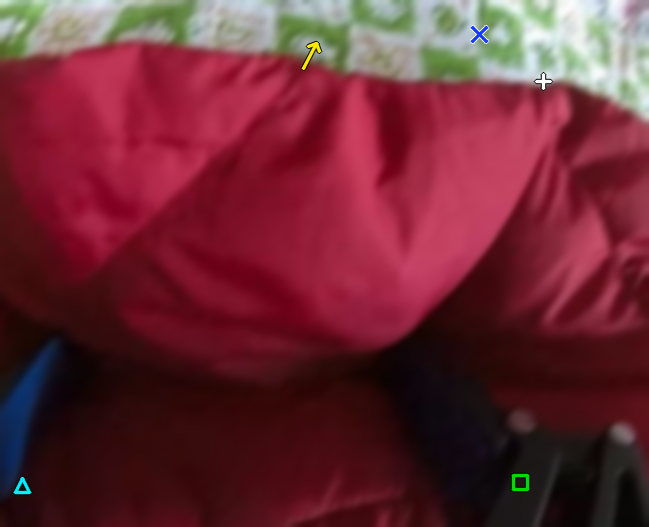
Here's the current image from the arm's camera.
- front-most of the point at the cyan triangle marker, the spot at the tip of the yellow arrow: point at the cyan triangle marker
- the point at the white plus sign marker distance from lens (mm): 222
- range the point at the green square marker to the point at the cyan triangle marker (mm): 101
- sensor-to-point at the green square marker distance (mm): 60
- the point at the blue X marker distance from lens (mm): 210
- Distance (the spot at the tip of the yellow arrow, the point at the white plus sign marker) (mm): 154
